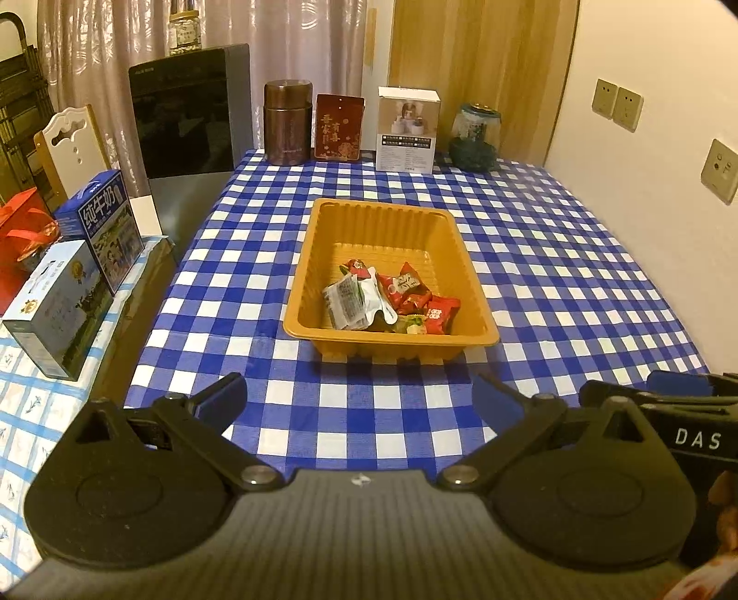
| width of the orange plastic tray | 215mm |
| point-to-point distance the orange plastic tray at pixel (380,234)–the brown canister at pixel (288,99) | 403mm |
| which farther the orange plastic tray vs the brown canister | the brown canister |
